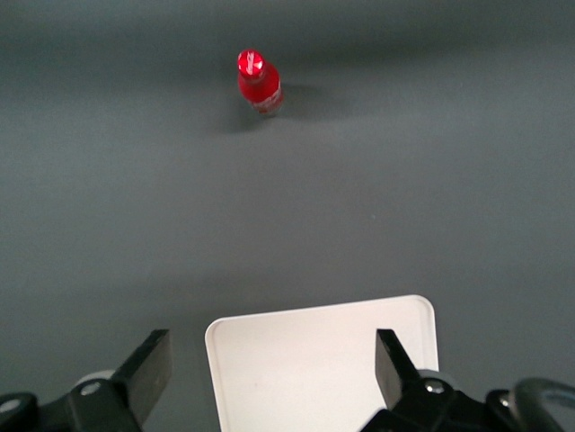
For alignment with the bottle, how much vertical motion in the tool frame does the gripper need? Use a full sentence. In the tool frame, the up-or-down offset from the tool line to the bottle is 17.6 centimetres up.
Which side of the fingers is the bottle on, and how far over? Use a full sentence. The side-to-side move that centers the gripper on the bottle is 2.8 centimetres left.
